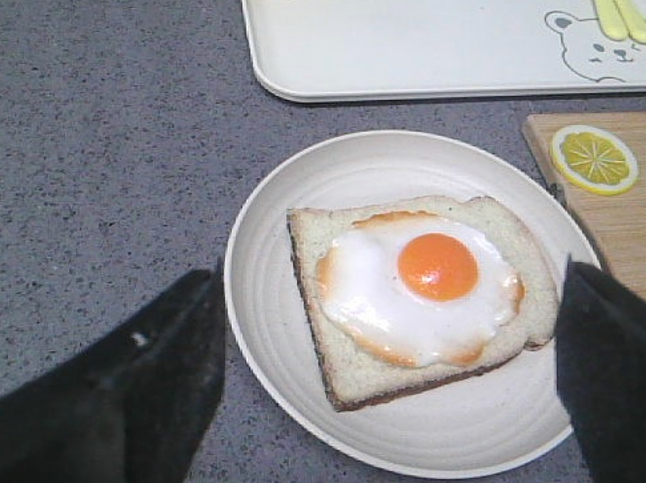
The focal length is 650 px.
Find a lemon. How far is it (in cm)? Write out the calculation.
Pixel: (590, 155)
Opposite edges: (552, 141), (636, 177)
Apparent size = √((636 - 552)² + (177 - 141)²) = 91 px
Real size ≈ 5.9 cm
Depth = focal length × real size / apparent size = 650 × 5.9 / 91 = 42.1 cm
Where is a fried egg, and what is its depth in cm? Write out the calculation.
Pixel: (416, 284)
Opposite edges: (352, 229), (484, 345)
Apparent size = √((484 - 352)² + (345 - 229)²) = 176 px
Real size ≈ 8.8 cm
Depth = focal length × real size / apparent size = 650 × 8.8 / 176 = 32.5 cm
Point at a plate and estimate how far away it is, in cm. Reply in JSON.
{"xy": [484, 425], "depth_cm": 30.9}
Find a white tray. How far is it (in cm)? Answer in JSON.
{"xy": [448, 1], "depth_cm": 55.3}
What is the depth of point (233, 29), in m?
0.474
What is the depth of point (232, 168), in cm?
38.8
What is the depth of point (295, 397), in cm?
29.1
